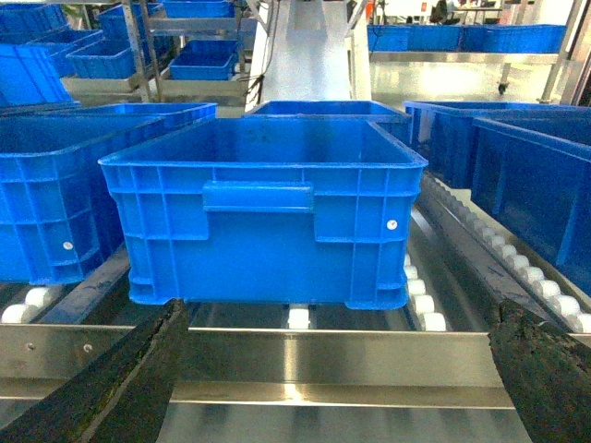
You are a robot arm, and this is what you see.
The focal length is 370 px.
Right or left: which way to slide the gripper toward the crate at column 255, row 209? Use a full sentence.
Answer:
In this image, the crate at column 255, row 209 sits on the gripper's left.
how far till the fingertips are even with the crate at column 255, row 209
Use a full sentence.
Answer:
Only counting the approach direction, the crate at column 255, row 209 is forward of the fingertip plane by 232 mm.
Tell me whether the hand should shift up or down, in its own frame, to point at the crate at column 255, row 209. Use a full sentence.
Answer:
For pointing at the crate at column 255, row 209, the required vertical shift in the gripper's frame is down.
